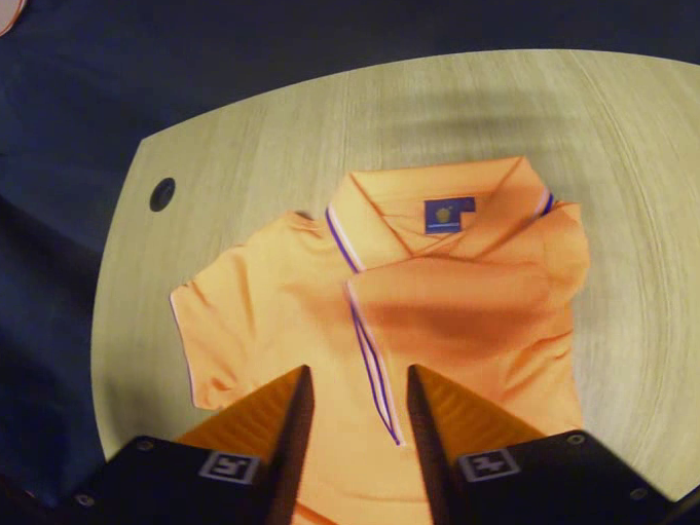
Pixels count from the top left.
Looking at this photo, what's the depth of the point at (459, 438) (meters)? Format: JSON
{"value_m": 0.090}
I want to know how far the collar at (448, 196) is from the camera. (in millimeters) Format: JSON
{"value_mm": 256}
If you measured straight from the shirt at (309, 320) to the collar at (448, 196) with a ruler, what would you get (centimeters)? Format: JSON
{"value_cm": 16.2}
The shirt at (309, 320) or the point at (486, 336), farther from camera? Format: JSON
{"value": "shirt at (309, 320)"}
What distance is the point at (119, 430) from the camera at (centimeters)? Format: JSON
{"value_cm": 33.4}
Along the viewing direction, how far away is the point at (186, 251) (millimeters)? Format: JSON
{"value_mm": 344}
